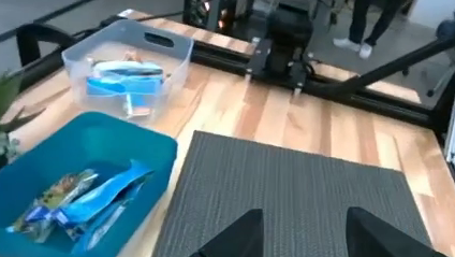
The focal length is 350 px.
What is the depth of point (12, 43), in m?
2.183
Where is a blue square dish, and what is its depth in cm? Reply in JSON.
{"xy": [98, 140], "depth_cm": 44.5}
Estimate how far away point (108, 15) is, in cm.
281.9
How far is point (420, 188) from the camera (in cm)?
58.0
